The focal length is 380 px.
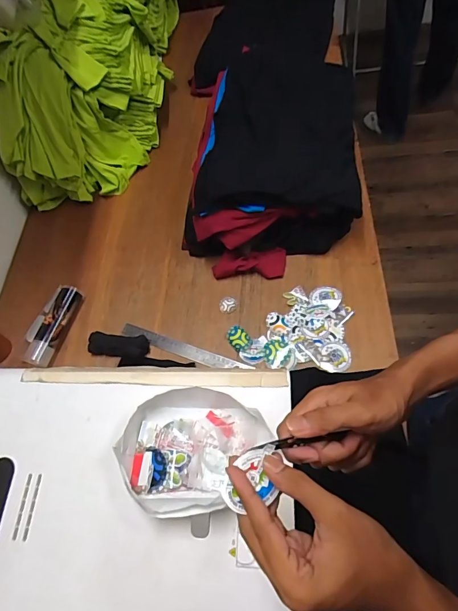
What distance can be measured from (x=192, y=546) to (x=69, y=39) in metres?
1.041

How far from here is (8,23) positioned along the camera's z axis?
85.0 centimetres

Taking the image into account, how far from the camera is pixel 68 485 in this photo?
1.777 ft

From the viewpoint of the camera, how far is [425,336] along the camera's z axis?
152.0cm

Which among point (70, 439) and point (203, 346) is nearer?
point (70, 439)

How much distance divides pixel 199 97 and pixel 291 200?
2.086ft

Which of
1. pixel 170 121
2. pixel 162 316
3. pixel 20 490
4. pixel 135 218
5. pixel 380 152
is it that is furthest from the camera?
pixel 380 152

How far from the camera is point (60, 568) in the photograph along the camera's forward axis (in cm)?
50.2

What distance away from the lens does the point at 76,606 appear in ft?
1.567

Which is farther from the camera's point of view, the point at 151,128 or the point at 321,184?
the point at 151,128

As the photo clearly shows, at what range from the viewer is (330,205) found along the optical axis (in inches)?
29.80

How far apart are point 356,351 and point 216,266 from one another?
349 mm

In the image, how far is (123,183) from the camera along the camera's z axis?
40.43 inches

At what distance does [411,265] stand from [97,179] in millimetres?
1330

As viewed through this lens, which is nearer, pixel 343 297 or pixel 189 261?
pixel 343 297

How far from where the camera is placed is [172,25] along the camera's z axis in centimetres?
133.6

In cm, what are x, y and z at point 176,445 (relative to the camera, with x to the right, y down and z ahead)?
(-7.3, 19.5, 53.6)

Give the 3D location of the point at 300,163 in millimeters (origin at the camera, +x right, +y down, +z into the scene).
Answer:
(147, -290, 790)

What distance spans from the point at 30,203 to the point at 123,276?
367mm

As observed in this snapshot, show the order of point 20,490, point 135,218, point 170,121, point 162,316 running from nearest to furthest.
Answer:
point 20,490, point 162,316, point 135,218, point 170,121

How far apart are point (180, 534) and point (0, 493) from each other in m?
0.273

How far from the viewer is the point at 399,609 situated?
0.267 metres

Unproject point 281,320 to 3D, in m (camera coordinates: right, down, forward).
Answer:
(0.107, 0.031, 0.785)
